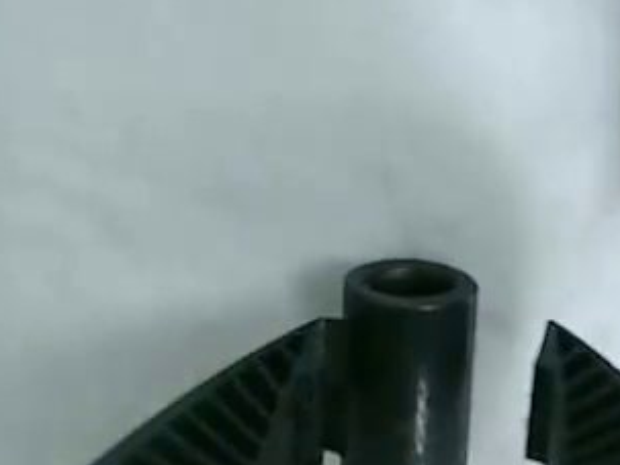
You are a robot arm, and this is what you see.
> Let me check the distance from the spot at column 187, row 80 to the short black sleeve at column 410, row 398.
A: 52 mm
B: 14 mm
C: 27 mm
A
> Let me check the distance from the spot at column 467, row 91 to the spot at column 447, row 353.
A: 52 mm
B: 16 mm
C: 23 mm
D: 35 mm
D
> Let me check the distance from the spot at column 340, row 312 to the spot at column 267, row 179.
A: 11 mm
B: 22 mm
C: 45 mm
B
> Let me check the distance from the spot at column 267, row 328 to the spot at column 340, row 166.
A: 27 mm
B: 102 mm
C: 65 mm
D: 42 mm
A
